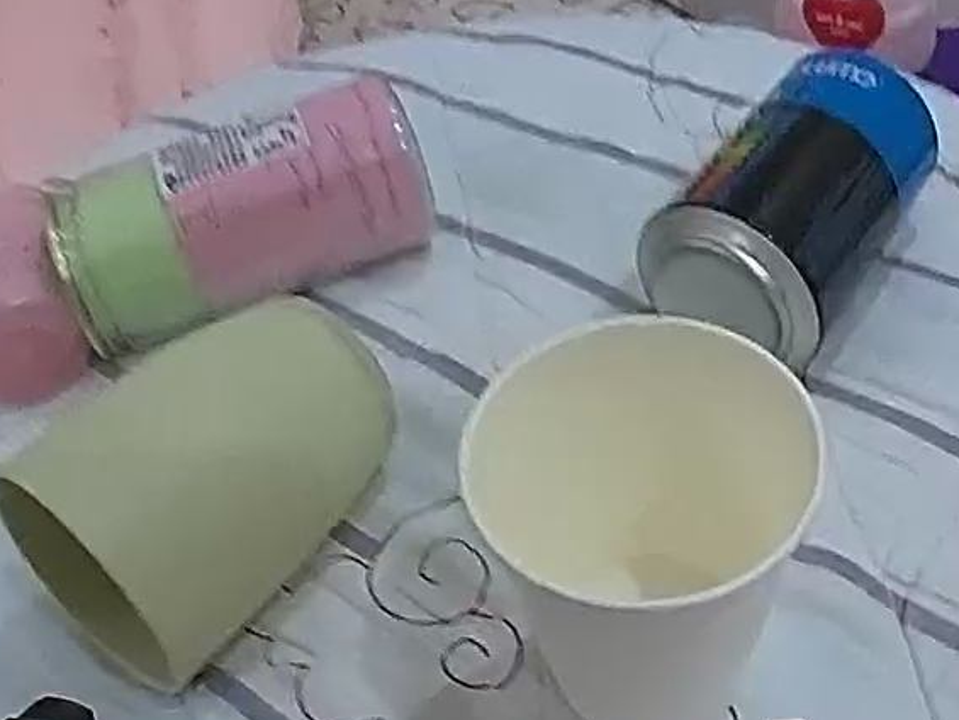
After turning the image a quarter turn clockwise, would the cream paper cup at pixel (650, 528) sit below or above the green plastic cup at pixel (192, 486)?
below

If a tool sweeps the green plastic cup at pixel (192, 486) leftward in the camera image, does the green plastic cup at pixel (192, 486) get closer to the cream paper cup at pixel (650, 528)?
no

